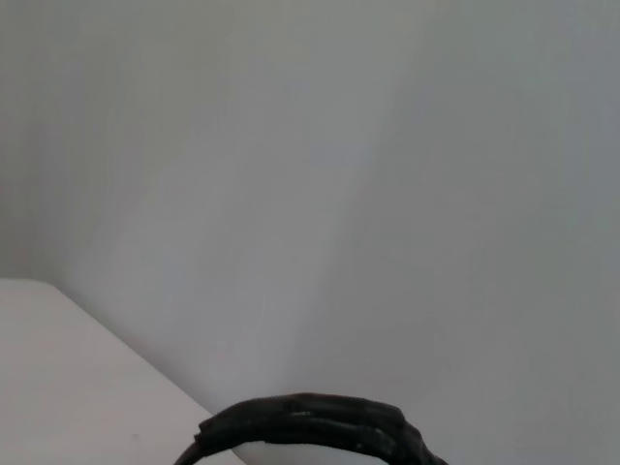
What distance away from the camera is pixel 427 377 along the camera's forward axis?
486 mm

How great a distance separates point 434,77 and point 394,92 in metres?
0.039

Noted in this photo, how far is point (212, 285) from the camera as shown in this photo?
65.2 centimetres

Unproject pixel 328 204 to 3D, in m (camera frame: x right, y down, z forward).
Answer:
(0.012, -0.028, 0.564)

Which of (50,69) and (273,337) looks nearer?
(273,337)

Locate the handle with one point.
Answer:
(310,432)

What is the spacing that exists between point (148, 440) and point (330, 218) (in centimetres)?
26.0

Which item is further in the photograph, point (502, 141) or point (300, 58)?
point (300, 58)

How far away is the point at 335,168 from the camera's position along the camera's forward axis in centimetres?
56.3

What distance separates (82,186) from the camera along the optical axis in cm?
82.6

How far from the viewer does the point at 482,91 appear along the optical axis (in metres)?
0.479

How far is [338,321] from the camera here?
0.545 meters

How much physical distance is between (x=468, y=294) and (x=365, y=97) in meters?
0.208

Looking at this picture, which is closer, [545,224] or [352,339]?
[545,224]

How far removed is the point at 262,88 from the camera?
632mm

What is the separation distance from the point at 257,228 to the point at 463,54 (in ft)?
0.874

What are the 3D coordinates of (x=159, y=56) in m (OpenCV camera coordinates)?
(-0.198, -0.224, 0.745)

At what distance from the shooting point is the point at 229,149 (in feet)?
2.151
